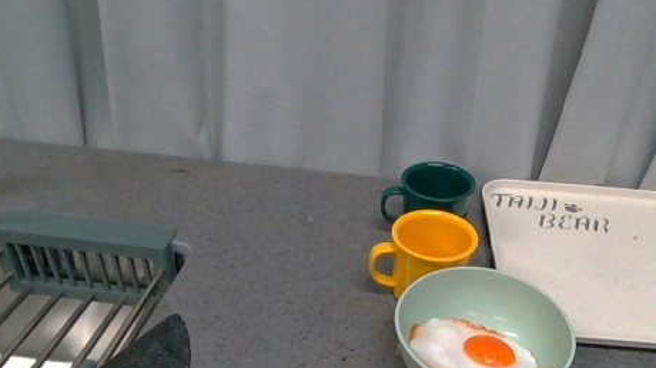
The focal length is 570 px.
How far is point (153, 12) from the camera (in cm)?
63.2
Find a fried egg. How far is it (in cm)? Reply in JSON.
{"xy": [464, 351], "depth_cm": 43.9}
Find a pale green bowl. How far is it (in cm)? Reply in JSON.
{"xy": [492, 298], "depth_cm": 47.9}
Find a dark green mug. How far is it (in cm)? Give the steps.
Position in the image: (429, 184)
Edges: (382, 194), (475, 186)
Span in pixels = √((475 - 382)² + (194 - 186)²) = 93 px
Physical span ≈ 9.5 cm
Distance from the camera = focal length × physical span / span in pixels = 570 × 9.5 / 93 = 58.2 cm
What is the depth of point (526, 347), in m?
0.460
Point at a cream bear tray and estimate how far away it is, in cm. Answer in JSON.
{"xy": [632, 260], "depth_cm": 59.9}
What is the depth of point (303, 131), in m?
0.703
